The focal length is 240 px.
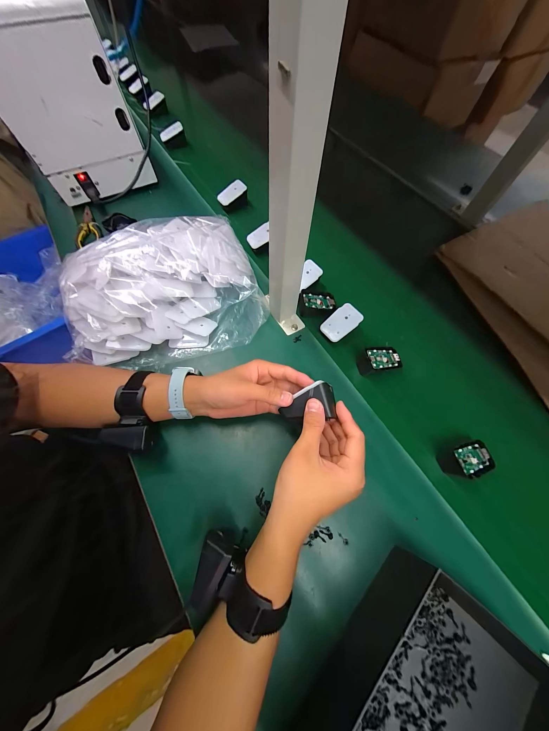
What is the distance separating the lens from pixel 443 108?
1111 millimetres

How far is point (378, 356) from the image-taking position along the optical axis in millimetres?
389

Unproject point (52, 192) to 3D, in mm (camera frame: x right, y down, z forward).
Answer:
(-533, -415, 574)

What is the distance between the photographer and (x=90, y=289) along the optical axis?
39.0 cm

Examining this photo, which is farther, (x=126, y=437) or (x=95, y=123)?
(x=95, y=123)

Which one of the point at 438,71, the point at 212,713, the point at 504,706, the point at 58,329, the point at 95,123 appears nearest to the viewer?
the point at 212,713

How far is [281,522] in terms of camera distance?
0.23 m

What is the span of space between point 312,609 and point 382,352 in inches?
14.24

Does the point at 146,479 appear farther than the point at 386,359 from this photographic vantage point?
No

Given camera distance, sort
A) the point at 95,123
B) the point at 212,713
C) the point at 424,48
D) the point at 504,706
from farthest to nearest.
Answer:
the point at 424,48, the point at 95,123, the point at 504,706, the point at 212,713

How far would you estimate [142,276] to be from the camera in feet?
1.34

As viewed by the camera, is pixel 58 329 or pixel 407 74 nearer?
pixel 58 329

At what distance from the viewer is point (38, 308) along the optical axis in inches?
24.82

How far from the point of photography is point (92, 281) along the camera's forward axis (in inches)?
15.68

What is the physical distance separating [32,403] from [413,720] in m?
0.56

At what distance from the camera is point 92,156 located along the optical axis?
0.52m

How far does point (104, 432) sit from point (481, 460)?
20.49 inches

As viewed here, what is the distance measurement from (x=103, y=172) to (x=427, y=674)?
99.6 cm

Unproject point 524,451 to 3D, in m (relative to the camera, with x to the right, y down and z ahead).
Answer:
(0.403, 0.139, 0.385)

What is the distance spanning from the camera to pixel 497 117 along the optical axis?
49.50 inches

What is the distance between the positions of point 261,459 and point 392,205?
2.449ft

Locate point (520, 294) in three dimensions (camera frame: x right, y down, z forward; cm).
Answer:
(51.6, -14.9, 50.1)

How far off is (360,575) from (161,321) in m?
0.47
